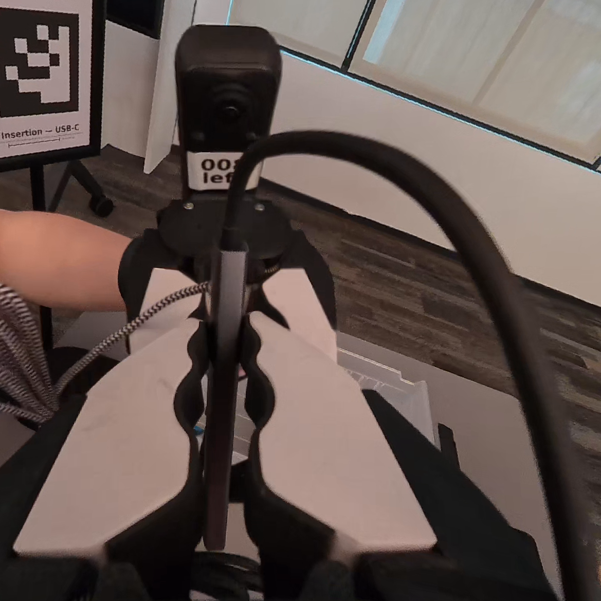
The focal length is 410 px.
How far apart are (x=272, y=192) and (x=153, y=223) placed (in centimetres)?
101.8

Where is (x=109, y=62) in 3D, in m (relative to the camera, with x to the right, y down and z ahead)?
(-1.100, -1.320, 2.335)

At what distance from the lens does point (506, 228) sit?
3003 millimetres

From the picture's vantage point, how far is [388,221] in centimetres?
301.4

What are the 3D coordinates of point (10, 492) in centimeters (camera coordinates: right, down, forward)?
(-5.1, 3.3, 6.1)

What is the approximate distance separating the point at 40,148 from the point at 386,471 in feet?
2.907

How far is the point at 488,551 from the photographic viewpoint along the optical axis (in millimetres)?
65

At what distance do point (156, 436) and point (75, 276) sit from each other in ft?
1.082

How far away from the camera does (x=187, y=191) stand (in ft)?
0.777

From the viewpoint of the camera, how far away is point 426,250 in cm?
307.9

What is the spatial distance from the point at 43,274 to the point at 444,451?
59.0 cm

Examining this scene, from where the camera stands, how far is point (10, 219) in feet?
1.217

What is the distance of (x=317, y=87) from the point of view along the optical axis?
8.532ft

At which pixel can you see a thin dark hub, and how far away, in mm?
(221, 414), 128 mm

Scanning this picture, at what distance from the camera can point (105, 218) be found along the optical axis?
6.485 ft
